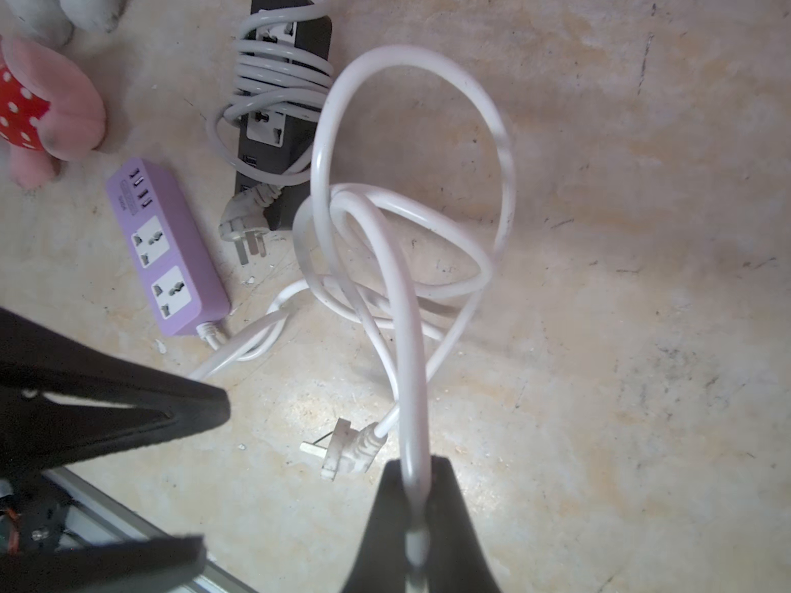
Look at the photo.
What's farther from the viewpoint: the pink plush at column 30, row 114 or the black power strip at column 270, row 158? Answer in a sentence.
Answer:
Of the pink plush at column 30, row 114 and the black power strip at column 270, row 158, the camera is farther from the pink plush.
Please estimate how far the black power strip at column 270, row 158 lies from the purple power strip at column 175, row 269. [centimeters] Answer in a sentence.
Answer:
Measured in 3D, the distance from the black power strip at column 270, row 158 to the purple power strip at column 175, row 269 is 13.2 centimeters.
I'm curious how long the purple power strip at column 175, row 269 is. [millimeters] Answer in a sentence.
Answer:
Taking its longest dimension, the purple power strip at column 175, row 269 measures about 166 millimeters.
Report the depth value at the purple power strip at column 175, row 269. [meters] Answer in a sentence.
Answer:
The depth of the purple power strip at column 175, row 269 is 0.305 meters.
